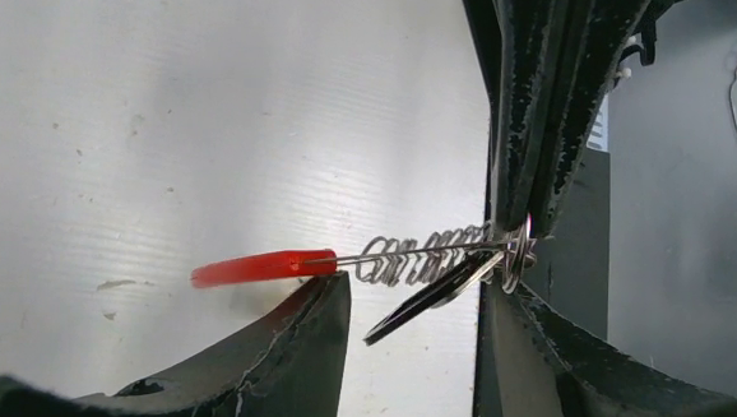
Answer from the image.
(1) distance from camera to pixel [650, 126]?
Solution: 50.7 cm
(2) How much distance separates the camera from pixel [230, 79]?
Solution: 33.7 cm
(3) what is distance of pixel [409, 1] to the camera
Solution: 40.1 cm
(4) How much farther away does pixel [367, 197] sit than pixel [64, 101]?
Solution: 6.8 cm
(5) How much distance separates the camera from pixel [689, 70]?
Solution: 54.7 cm
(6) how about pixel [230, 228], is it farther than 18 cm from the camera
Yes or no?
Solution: yes
